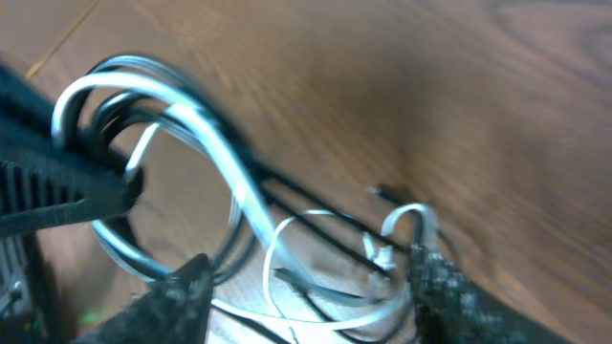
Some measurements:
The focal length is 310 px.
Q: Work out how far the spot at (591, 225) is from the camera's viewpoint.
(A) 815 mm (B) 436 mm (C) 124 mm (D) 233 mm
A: (D) 233 mm
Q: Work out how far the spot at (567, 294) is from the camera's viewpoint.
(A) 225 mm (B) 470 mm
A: (A) 225 mm
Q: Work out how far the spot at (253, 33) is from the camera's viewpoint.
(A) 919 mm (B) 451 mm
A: (B) 451 mm
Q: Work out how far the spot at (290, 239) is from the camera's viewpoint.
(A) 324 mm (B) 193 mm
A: (A) 324 mm
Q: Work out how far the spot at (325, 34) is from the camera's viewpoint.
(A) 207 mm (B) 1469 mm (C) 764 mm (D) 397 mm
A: (D) 397 mm
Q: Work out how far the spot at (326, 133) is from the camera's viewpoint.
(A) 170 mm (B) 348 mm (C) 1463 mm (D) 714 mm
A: (B) 348 mm
